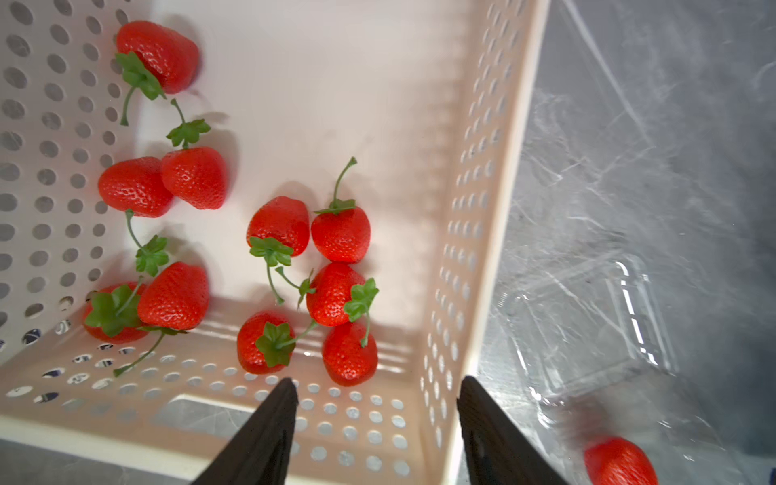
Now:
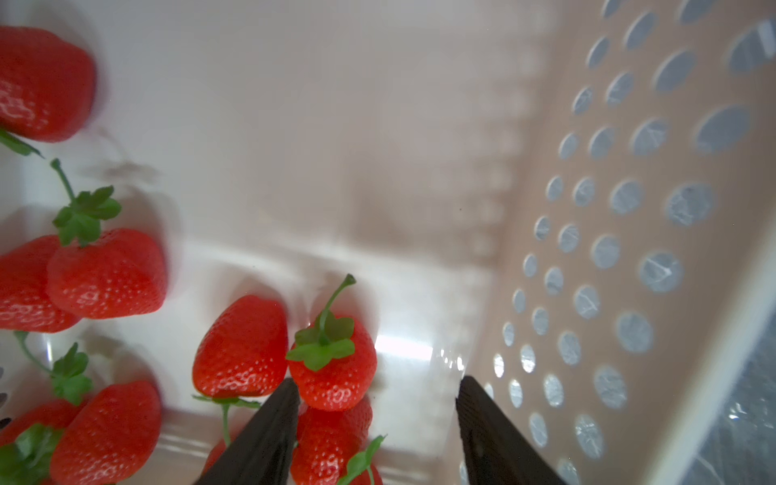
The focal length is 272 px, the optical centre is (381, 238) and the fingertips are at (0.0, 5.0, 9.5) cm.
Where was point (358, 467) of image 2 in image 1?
[360, 295]
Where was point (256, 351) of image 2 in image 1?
[289, 224]
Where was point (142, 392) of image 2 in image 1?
[200, 273]
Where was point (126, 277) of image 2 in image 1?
[207, 175]
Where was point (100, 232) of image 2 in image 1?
[196, 142]
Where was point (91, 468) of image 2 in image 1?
[168, 306]
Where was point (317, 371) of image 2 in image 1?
[330, 219]
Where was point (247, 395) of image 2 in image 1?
[284, 243]
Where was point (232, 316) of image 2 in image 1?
[273, 204]
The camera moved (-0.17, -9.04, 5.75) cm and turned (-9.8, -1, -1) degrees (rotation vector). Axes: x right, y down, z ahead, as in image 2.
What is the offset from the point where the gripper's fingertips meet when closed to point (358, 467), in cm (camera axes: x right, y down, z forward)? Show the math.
In image 1: (360, 295)
Lens distortion: small
With the camera's turn undone = (360, 295) rotated by (9.8, 1, 1) degrees = (365, 247)
Parallax in y = 247 − 467 = -220 px
Pixels from centre = 247 − 238 = 9 px
Depth = (focal length × move down − pixels from centre × move ahead) ÷ parallax = (272 × (-9.04) − 9 × 5.75) ÷ (-220) = (-2458.88 − 51.75) ÷ (-220) = -2510.63 ÷ (-220) = 11.4 cm
Right of the camera ≈ -0.9 cm
Down from the camera ≈ 9.0 cm
Offset = (right, down, depth) − fingertips = (-0.9, 9.0, 11.4) − (0.0, 5.0, 9.5) = (-0.9, 4.0, 1.9) cm
Between the fingers? no
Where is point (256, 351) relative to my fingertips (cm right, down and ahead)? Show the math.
In image 1: (289, 224)
Lens distortion: small
With the camera's turn undone = (289, 224) rotated by (9.8, 1, 1) degrees = (293, 175)
Parallax in y = 175 − 351 = -176 px
Pixels from centre = 175 − 238 = -63 px
Depth = (focal length × move down − pixels from centre × move ahead) ÷ parallax = (272 × (-9.04) − (-63) × 5.75) ÷ (-176) = (-2458.88 − (-362.25)) ÷ (-176) = -2096.63 ÷ (-176) = 11.9 cm
Right of the camera ≈ -5.5 cm
Down from the camera ≈ 4.6 cm
Offset = (right, down, depth) − fingertips = (-5.5, 4.6, 11.9) − (0.0, 5.0, 9.5) = (-5.5, -0.4, 2.4) cm
Between the fingers? no
